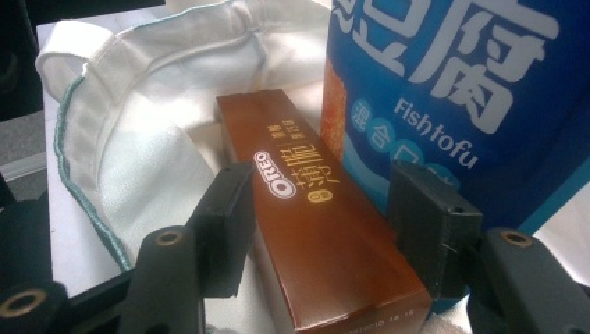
Checking the spot at (381, 123) against the spot at (394, 269), the farther from the camera turns out to be the spot at (381, 123).
From the lens, the spot at (419, 160) is about 112 mm away.
The spot at (333, 178) is at a depth of 152 mm.
Looking at the spot at (343, 113) and the spot at (458, 277), the camera sits closer to the spot at (458, 277).
The distance between the lens and the spot at (535, 17) is 73 mm.
The segment joining the spot at (343, 113) and the spot at (394, 269) has a length of 84 mm.
